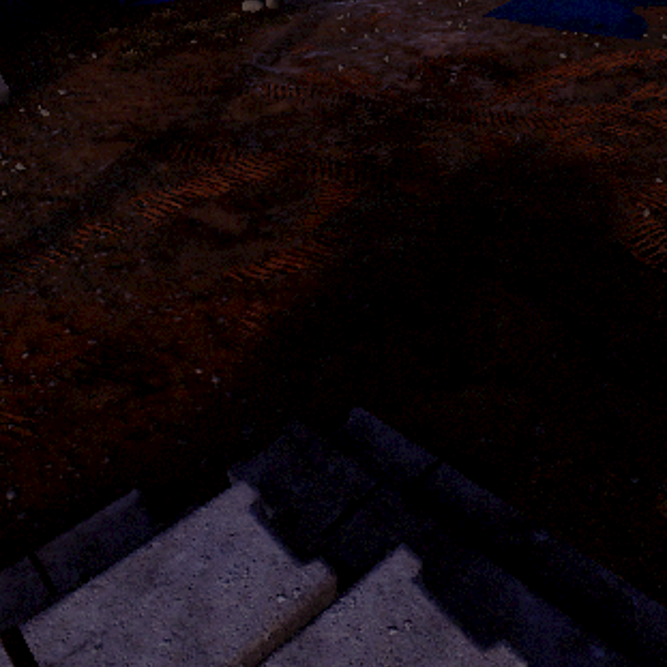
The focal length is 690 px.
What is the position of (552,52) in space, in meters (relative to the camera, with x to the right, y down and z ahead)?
(4.94, -6.33, 14.66)

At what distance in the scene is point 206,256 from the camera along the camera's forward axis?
9.73m

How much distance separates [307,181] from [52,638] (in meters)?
9.32

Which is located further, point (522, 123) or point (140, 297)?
point (522, 123)

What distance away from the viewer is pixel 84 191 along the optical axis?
1124 centimetres

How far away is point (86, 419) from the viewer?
24.5ft

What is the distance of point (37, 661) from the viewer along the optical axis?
234 cm

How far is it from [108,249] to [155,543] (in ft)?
25.9

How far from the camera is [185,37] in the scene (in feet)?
54.7

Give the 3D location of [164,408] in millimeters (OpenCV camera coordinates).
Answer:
(-1662, 755, 7447)

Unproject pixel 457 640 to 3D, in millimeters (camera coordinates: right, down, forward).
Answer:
(405, 968, 2159)

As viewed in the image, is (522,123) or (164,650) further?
(522,123)

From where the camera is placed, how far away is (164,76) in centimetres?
1487

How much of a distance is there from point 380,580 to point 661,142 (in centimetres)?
1086

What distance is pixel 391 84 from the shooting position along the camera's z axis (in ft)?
45.5

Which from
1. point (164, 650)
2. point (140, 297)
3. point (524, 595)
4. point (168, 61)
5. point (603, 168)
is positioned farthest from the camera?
point (168, 61)

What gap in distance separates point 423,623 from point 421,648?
3.2 inches

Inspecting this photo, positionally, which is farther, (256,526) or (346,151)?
(346,151)

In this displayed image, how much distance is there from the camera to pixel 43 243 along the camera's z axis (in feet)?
33.4

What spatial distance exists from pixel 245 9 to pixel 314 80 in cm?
523

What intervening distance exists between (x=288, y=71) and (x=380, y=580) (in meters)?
13.9

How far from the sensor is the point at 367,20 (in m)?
17.1

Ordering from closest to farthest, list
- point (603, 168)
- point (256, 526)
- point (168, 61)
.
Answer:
point (256, 526)
point (603, 168)
point (168, 61)
